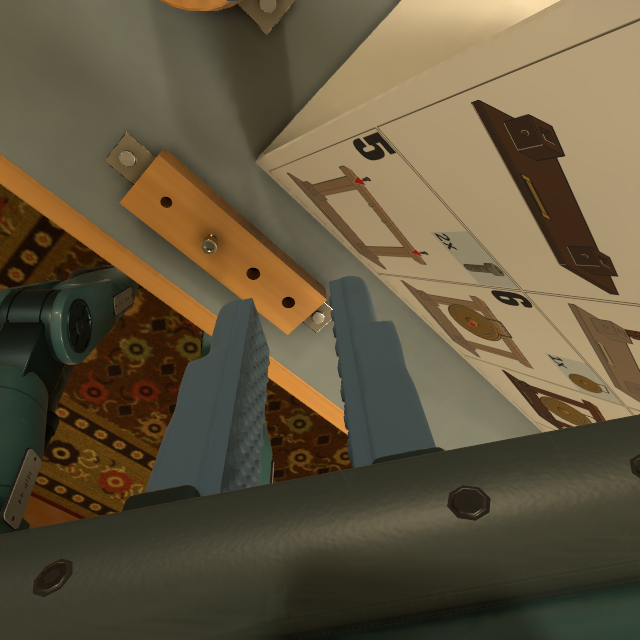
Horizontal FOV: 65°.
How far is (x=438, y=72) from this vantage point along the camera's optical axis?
14.2cm

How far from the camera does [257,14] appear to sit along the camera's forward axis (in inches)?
10.69

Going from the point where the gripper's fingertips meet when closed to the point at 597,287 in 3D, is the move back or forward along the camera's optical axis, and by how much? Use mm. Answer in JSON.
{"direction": "forward", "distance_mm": 33}

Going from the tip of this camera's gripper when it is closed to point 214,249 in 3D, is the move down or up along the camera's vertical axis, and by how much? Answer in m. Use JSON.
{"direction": "up", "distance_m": 0.043}

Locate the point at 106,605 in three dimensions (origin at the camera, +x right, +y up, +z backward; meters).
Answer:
(-0.024, -0.032, -0.056)

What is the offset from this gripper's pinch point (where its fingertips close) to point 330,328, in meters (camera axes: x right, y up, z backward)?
(0.015, -0.007, -0.229)

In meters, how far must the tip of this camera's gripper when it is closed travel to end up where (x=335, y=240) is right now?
0.200

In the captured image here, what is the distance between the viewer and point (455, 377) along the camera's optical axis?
41.2 cm

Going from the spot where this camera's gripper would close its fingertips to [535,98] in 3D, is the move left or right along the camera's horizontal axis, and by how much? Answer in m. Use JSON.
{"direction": "right", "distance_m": 0.061}

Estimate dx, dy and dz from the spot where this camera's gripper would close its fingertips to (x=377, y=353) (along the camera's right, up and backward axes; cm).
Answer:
(1.9, -0.8, 4.4)

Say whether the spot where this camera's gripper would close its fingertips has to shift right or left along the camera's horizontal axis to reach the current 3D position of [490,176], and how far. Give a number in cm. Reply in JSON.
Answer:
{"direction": "right", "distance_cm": 6.4}

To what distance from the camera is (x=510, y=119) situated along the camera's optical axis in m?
0.140

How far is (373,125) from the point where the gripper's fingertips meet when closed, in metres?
0.084

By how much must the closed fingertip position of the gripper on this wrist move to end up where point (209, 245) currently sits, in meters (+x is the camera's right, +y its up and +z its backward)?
(-0.062, 0.046, -0.161)

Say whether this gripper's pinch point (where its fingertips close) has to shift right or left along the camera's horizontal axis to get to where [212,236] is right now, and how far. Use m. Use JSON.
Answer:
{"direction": "left", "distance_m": 0.060}

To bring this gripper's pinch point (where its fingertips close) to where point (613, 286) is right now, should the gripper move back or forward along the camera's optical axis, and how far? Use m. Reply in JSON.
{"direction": "forward", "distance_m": 0.025}

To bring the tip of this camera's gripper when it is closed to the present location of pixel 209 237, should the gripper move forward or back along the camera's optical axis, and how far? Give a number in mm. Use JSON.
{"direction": "forward", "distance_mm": 158}
